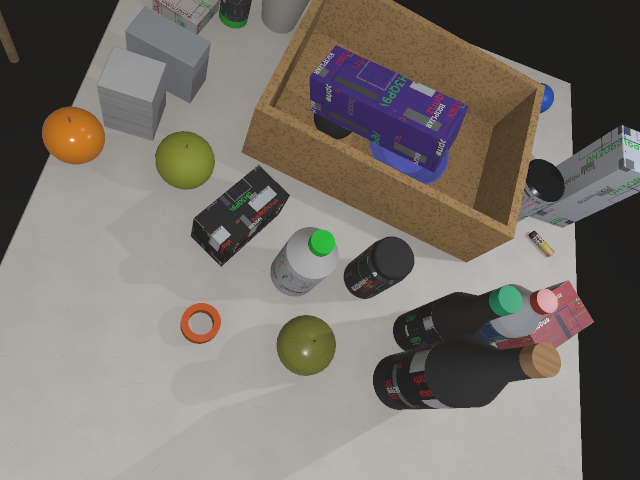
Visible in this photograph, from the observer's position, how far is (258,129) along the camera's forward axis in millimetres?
680

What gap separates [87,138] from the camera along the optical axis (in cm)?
62.3

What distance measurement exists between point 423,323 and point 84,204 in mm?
474

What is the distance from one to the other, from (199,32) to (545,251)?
68.4 centimetres

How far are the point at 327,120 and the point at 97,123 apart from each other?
1.049ft

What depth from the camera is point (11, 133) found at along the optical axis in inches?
57.35

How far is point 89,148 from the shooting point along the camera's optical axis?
2.067ft

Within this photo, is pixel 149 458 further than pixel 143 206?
No

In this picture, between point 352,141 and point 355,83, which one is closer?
point 355,83

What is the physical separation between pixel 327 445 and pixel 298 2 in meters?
0.653

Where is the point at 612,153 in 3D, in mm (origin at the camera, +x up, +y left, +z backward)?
(128, -431, -726)

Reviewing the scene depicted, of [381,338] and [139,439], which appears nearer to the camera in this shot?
[139,439]

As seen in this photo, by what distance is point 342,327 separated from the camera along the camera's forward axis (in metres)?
0.705

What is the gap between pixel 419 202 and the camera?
69.9 centimetres

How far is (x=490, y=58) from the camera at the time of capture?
31.57 inches

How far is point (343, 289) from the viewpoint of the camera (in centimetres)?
72.4

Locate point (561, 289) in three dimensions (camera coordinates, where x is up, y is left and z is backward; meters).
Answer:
(-0.074, -0.362, -0.738)
